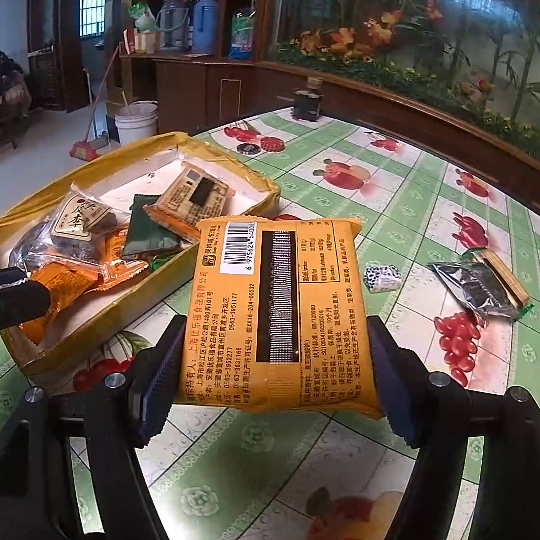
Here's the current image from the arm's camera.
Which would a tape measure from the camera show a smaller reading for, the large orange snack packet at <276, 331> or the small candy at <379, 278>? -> the large orange snack packet
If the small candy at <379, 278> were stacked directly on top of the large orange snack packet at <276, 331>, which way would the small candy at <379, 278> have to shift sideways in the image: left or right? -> left
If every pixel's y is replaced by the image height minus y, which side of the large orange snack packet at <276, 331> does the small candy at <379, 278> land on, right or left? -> right
